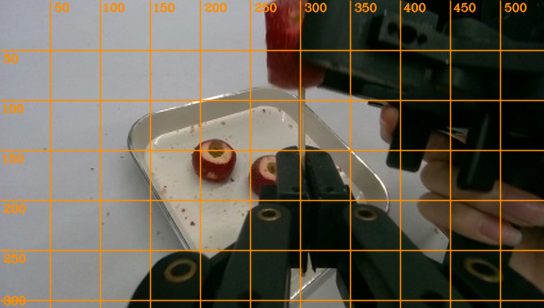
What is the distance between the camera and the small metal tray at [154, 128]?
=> 0.199 m.
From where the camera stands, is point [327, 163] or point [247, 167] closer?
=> Point [327, 163].
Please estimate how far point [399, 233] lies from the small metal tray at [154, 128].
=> 0.181 m.
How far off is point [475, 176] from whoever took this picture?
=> 0.097 m.
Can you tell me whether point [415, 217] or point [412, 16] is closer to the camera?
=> Point [412, 16].
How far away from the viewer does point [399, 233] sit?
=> 0.061 m.
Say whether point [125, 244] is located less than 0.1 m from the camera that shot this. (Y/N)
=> N.
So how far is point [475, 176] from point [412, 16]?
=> 0.059 m.
